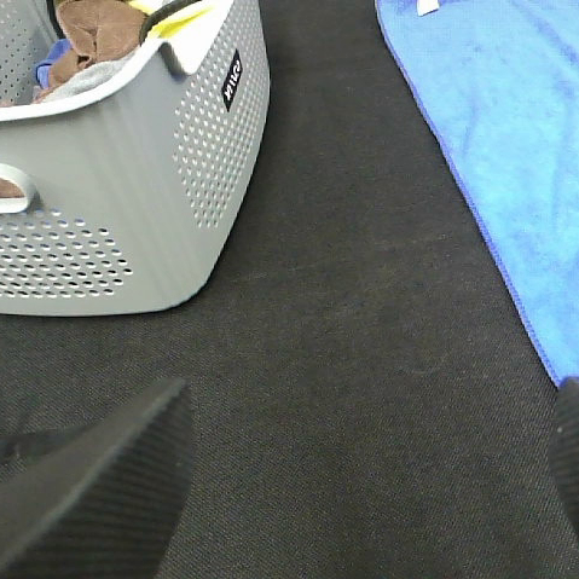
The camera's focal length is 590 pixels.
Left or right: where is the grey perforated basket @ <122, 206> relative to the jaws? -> left
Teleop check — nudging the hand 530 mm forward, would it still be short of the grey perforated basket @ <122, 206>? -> no
